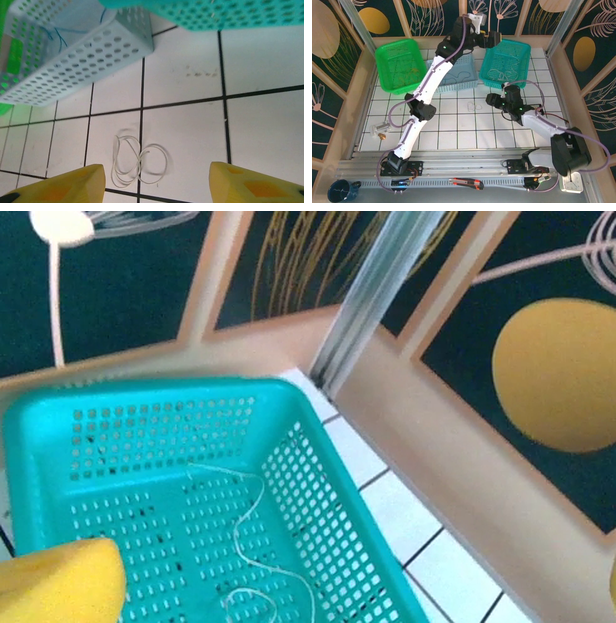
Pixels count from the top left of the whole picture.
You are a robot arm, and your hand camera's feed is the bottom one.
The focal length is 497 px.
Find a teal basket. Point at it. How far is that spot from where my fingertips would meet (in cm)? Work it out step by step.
Where the fingertips would meet: at (365, 563), depth ≈ 9.4 cm
Teal basket: at (336, 543), depth ≈ 45.6 cm
Forward = object depth - fingertip depth = 45.6 - 9.4 = 36.2 cm
Right of the fingertips ≈ -2.2 cm
Down from the fingertips ≈ 11.4 cm
Total distance = sqrt(forward^2 + right^2 + down^2) = sqrt(36.2^2 + (-2.2)^2 + 11.4^2) = 38.0 cm
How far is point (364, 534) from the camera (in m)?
0.436
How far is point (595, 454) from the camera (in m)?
0.555
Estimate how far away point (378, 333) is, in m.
0.695
